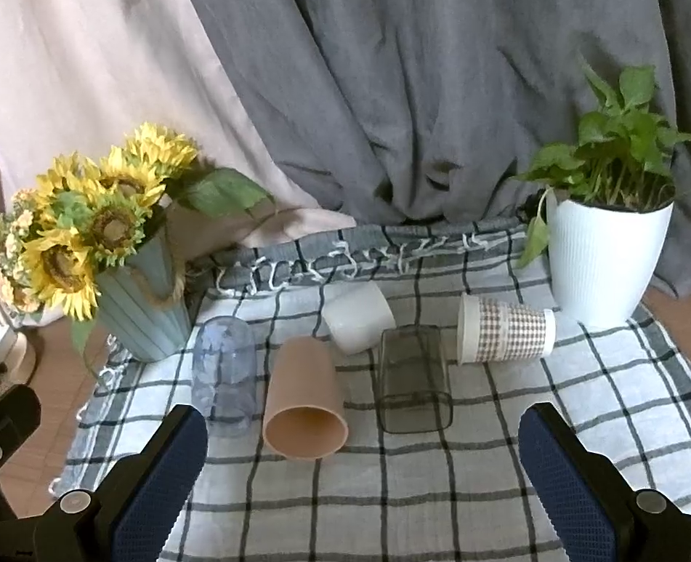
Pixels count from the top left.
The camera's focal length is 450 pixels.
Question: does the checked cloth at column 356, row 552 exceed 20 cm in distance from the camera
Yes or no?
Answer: Yes.

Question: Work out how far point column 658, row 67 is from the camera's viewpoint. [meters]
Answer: ~0.347 m.

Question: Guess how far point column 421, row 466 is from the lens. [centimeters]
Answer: ~35.7 cm.

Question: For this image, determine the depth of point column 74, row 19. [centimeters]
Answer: ~41.9 cm.

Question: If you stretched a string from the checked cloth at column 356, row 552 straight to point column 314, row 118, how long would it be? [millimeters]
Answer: ~447 mm.

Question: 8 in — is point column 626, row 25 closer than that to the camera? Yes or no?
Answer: No.

